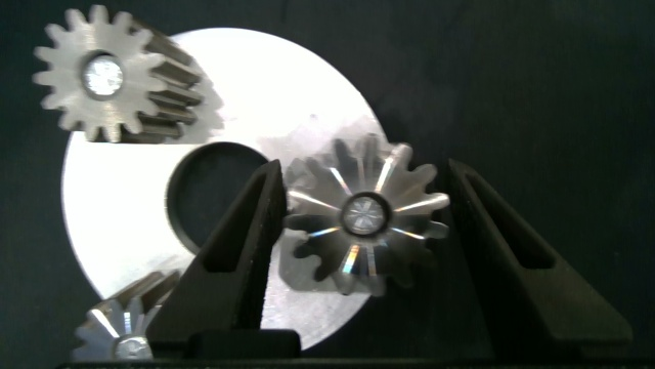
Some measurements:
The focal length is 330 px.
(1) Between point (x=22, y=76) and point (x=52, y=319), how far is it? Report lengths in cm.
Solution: Approx. 10.8 cm
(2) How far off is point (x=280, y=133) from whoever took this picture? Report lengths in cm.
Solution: Approx. 12.7 cm
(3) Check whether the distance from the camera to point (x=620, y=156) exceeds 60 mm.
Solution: Yes
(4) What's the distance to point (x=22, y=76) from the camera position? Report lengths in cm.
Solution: Approx. 14.0 cm
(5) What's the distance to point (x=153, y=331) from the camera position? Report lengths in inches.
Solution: Approx. 2.6 in
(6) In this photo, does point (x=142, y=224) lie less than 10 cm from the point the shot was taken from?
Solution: No
